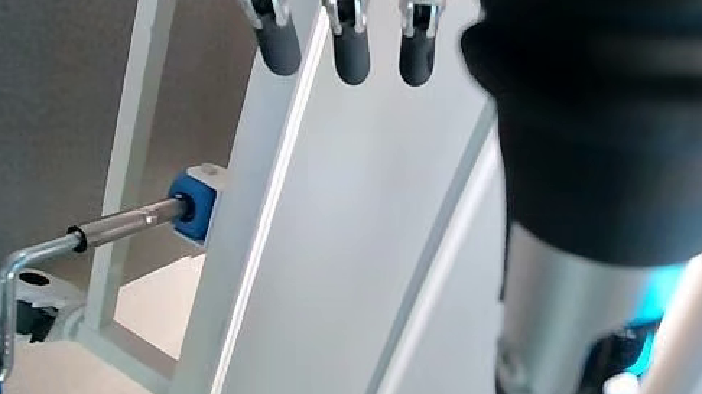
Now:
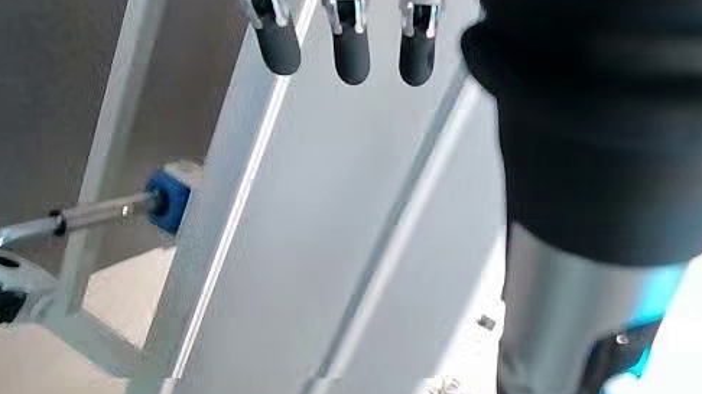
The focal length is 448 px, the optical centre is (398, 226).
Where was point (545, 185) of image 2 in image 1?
on the gripper
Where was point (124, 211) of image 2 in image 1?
[149, 219]
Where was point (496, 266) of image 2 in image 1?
hidden
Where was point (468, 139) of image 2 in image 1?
hidden
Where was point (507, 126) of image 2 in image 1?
on the gripper
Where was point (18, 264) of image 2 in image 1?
[46, 281]
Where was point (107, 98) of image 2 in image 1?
[123, 105]
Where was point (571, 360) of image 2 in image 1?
on the gripper
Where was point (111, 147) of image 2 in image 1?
[131, 156]
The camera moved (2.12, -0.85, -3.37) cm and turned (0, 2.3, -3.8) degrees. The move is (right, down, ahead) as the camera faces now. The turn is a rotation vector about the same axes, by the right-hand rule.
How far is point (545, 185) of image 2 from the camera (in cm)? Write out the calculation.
In image 1: it moves with the camera, so can't triangulate
Depth ≈ 6.9 cm
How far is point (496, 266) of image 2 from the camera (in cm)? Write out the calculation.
In image 1: hidden, so can't triangulate
Depth ≈ 28.6 cm
